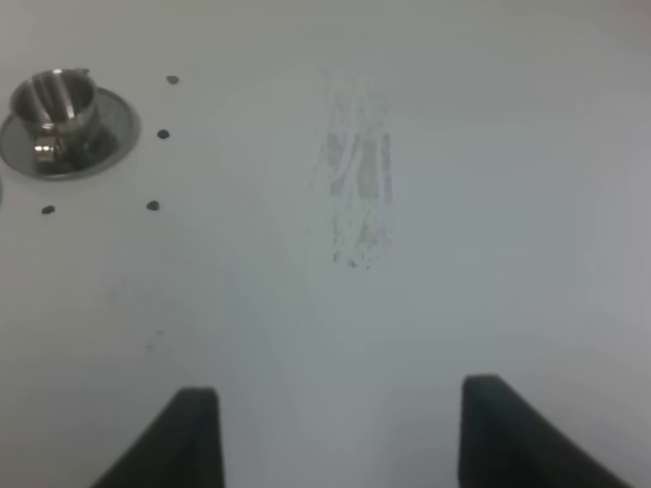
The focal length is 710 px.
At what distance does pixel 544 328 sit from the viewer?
1.270 feet

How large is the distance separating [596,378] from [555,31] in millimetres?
295

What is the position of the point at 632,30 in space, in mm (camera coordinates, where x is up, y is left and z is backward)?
(161, -231, -550)

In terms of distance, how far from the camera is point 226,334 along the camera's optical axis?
15.31 inches

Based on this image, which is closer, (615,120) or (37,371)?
(37,371)

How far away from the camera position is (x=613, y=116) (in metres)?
0.489

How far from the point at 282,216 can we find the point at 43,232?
147mm

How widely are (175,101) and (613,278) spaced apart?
1.024 ft

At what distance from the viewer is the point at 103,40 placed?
0.558 metres

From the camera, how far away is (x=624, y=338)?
0.382 m

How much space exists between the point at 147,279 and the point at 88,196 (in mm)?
83

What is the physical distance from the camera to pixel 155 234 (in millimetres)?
434

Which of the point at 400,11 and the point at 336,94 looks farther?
the point at 400,11

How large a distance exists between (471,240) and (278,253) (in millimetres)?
114

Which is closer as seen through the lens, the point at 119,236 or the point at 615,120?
the point at 119,236

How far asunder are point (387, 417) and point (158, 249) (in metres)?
0.169

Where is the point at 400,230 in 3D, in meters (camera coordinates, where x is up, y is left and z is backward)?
(0.008, -0.045, -0.431)

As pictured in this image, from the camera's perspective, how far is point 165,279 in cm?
41.3

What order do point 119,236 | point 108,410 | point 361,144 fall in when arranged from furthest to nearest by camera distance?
1. point 361,144
2. point 119,236
3. point 108,410

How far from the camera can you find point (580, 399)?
36.1 centimetres

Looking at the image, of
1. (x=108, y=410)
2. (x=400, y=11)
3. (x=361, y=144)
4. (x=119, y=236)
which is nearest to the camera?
(x=108, y=410)

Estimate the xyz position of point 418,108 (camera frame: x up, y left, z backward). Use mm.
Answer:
(94, -65, -501)

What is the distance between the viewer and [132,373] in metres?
0.375
